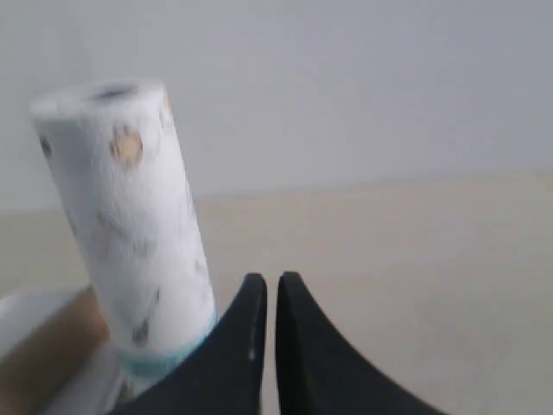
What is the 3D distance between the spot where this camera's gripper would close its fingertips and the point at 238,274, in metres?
0.409

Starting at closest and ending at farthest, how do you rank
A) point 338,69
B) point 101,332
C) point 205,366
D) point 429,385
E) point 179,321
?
point 205,366, point 179,321, point 429,385, point 101,332, point 338,69

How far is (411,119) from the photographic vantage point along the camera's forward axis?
0.651 meters

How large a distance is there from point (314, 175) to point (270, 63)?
7.51 inches

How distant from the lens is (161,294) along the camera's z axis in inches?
11.47

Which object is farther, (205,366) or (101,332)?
(101,332)

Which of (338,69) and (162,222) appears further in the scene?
(338,69)

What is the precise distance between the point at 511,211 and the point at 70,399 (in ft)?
1.839

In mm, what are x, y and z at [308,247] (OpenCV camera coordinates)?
(43, 76, 556)

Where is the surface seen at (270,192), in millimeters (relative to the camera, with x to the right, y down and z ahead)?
(-9, 5, 709)

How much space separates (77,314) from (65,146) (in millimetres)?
237

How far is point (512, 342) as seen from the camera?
381 millimetres

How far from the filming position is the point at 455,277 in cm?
46.9

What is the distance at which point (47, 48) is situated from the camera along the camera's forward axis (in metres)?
0.616

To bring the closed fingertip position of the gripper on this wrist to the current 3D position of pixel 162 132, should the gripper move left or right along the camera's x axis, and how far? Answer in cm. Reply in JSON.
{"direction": "left", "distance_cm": 6.9}

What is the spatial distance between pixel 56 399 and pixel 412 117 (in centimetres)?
56.7

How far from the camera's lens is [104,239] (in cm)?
26.9

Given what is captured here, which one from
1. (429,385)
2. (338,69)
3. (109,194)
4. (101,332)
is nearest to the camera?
(109,194)

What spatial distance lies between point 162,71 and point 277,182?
246 mm

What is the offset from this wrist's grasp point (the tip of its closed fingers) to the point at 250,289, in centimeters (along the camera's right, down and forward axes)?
(-0.6, -0.7, -1.6)

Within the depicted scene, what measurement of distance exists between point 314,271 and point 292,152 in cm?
23.3

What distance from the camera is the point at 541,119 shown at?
0.645m

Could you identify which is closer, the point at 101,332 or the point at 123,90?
the point at 123,90

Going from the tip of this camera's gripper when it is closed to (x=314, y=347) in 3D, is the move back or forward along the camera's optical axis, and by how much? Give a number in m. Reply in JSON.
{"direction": "back", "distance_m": 0.041}

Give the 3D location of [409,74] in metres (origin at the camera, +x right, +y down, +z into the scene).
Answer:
(0.195, -0.166, 0.621)

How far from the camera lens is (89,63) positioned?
62.5 centimetres

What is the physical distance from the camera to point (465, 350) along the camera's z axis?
14.93 inches
